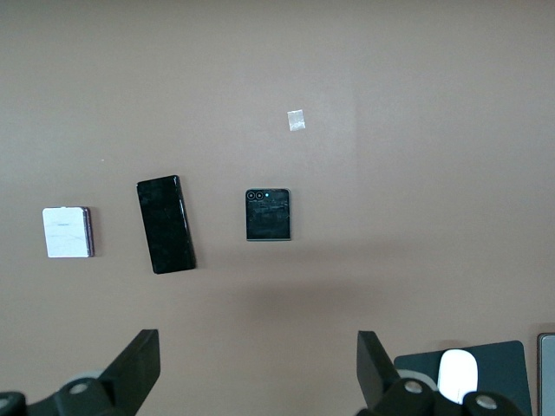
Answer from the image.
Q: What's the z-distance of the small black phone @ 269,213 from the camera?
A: about 54.3 cm
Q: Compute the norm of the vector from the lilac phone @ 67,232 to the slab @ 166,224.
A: about 17.1 cm
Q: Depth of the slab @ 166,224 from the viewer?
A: about 55.5 cm
